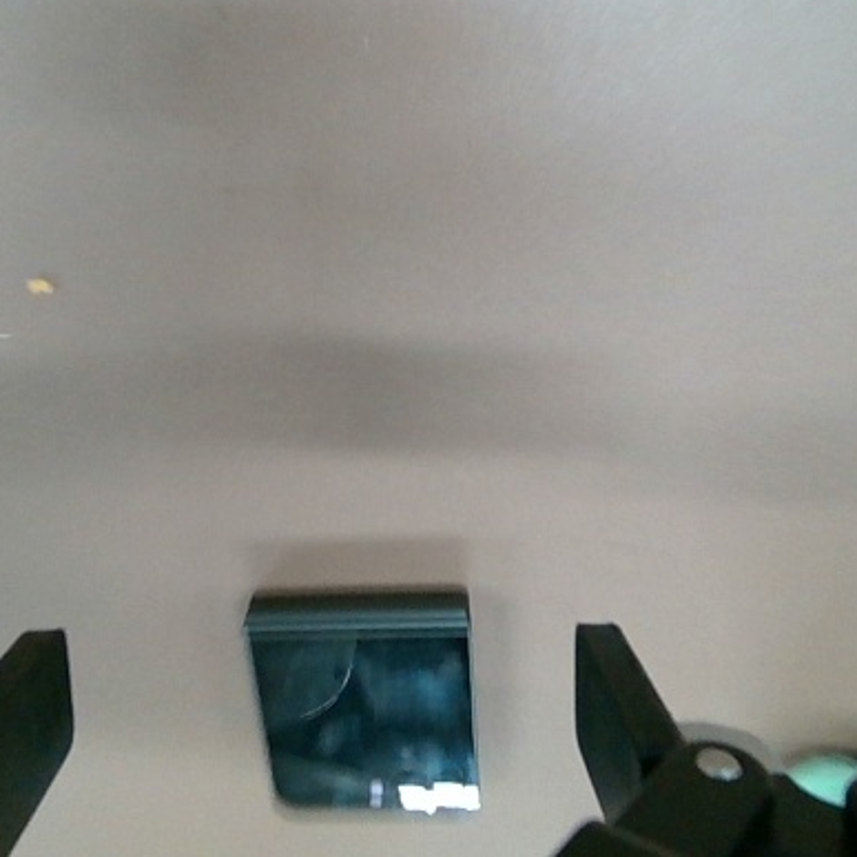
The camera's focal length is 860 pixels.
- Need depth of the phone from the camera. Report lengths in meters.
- About 0.286 meters.
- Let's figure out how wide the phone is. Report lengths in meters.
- About 0.071 meters.
